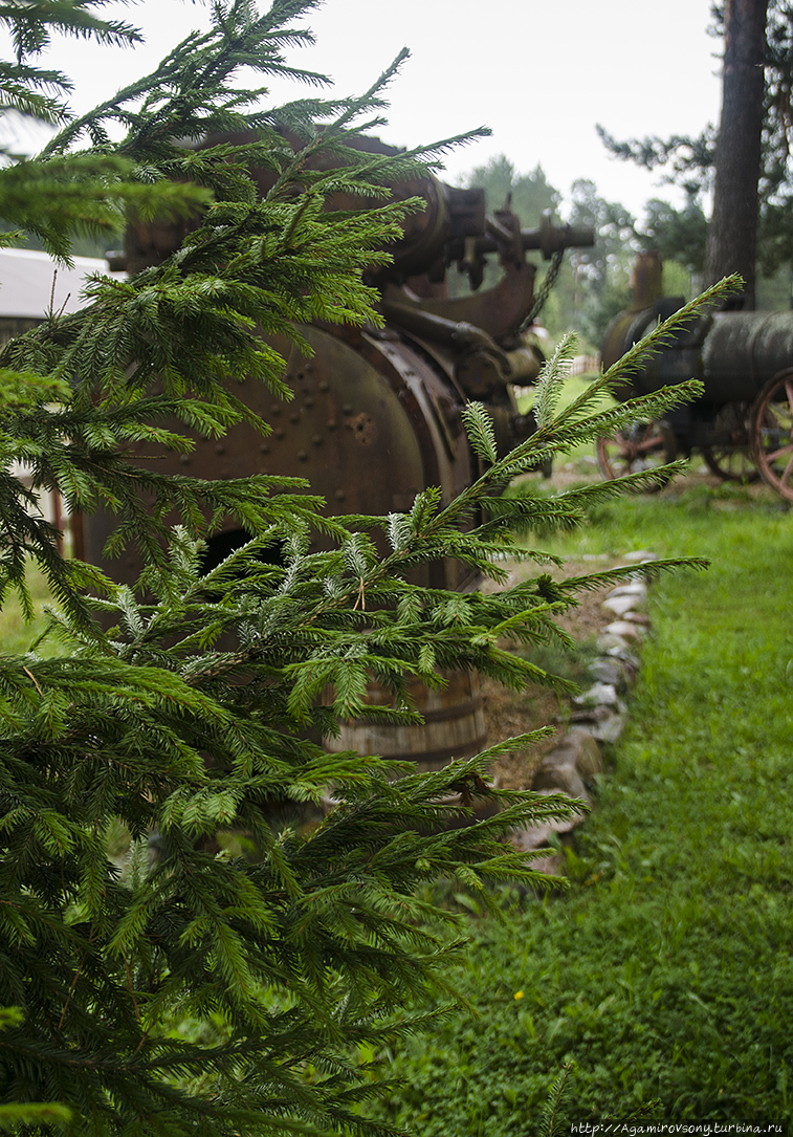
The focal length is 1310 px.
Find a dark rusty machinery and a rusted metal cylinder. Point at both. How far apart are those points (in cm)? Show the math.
Dark rusty machinery: at (389, 403), depth ≈ 472.9 cm
Rusted metal cylinder: at (435, 731), depth ≈ 488.9 cm
Difference in the image plane ≈ 121.8 cm
Depth difference = 488.9 - 472.9 = 16.0 cm
Distance = sqrt(difference in the image plane^2 + depth difference^2) = sqrt(121.8^2 + 16.0^2) = 122.8 cm
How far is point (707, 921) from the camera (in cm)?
461.5
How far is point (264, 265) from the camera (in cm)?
295.9
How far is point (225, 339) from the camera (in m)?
3.043
